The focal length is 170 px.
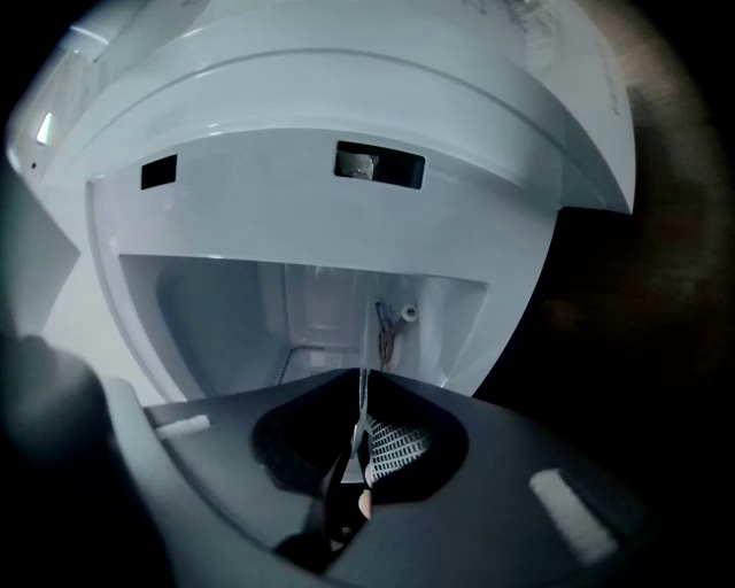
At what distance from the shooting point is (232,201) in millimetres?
44

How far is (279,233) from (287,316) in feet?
1.163

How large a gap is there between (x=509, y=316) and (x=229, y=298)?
0.269 meters

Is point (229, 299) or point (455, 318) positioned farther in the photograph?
point (229, 299)

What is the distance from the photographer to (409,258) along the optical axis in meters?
0.060

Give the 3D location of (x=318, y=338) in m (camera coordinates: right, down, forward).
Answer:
(-0.115, 0.117, 0.388)

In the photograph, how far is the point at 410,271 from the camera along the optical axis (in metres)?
0.064

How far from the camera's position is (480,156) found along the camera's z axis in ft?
0.125

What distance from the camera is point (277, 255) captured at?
0.046 m

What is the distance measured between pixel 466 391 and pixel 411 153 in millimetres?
138

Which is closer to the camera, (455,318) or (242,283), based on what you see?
(455,318)

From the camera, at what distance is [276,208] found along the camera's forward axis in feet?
0.132

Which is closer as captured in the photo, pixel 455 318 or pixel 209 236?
pixel 209 236

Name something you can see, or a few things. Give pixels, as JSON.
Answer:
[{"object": "turntable plate", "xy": [355, 455]}]

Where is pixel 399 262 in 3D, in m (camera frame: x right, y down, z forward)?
(0.011, -0.009, 0.062)

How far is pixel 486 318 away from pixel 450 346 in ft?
0.141

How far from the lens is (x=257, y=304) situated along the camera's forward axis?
0.267m

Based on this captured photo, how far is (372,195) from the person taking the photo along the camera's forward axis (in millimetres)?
48
